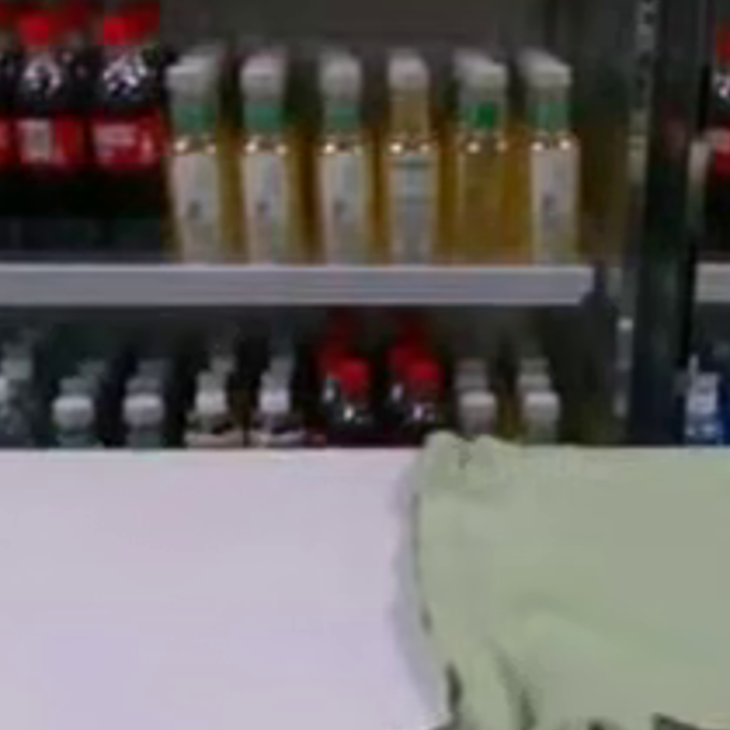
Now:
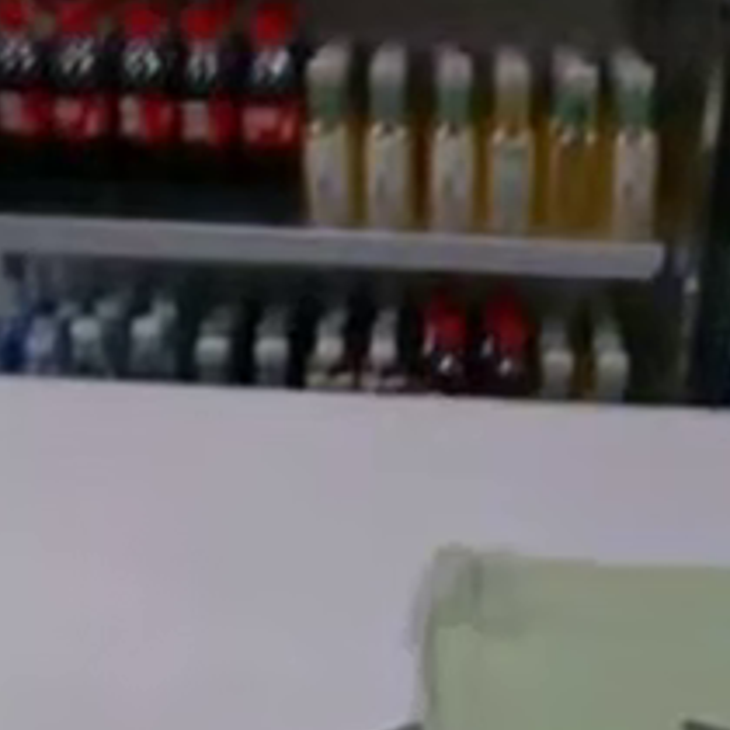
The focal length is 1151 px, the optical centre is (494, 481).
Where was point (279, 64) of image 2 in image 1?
[135, 73]
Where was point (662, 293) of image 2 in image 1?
[593, 323]
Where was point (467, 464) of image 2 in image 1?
[344, 549]
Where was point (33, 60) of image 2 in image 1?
out of view
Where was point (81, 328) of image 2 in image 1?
out of view
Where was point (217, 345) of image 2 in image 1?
[79, 406]
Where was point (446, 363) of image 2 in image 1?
[349, 413]
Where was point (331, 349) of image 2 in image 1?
[214, 403]
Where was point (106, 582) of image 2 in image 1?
out of view
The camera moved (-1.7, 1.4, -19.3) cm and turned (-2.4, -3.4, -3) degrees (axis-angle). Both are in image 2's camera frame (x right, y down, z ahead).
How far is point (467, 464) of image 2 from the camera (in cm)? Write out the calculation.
In image 1: (344, 549)
Lens distortion: small
Corrected for the turn = (344, 549) rotated by (2.4, 3.4, 3) degrees = (411, 494)
Disparity in x = 411 - 467 = -56 px
Pixels from centre = 411 - 494 = -83 px
Depth = (focal length * move right - pixels from centre * move ahead) / disparity = (1151 * (-1.7) - (-83) * (-19.3)) / (-56) = (-1956.7 - 1601.9) / (-56) = -3558.6 / (-56) = 63.5 cm
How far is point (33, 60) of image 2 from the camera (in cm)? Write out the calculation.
In image 1: out of view, so can't triangulate
Depth ~ 128.1 cm
